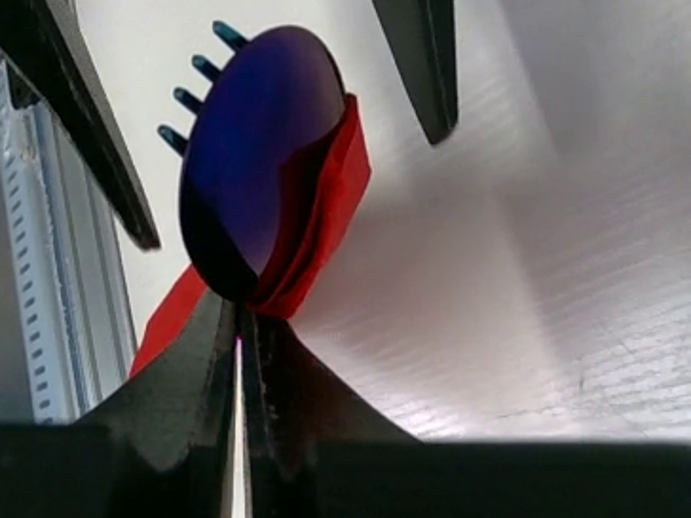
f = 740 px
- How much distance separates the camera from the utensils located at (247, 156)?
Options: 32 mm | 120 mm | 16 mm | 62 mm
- 120 mm
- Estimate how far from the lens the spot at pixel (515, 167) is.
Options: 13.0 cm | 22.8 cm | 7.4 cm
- 22.8 cm
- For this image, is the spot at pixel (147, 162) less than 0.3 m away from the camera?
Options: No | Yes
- No
